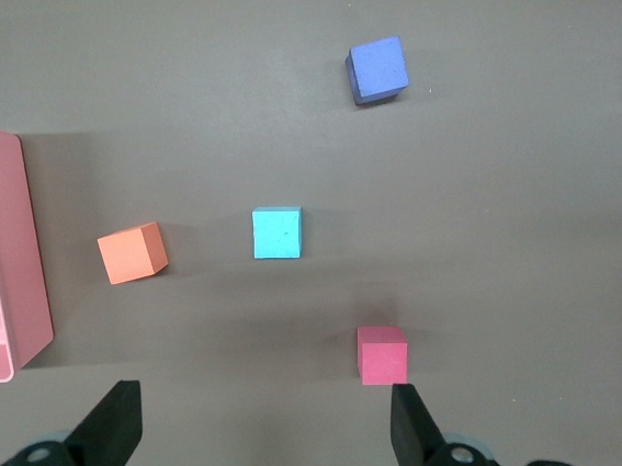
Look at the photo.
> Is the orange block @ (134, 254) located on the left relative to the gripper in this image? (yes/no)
yes
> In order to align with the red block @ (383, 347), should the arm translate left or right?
right
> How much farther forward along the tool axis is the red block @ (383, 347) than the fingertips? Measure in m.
~0.378 metres
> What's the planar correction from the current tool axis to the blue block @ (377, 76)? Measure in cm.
right by 10.8 centimetres and up by 21.6 centimetres
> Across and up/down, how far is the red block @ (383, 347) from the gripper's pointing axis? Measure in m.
right by 0.124 metres and down by 0.121 metres
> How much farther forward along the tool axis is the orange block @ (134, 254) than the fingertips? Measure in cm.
~37.5 centimetres
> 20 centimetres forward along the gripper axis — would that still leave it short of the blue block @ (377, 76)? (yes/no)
yes
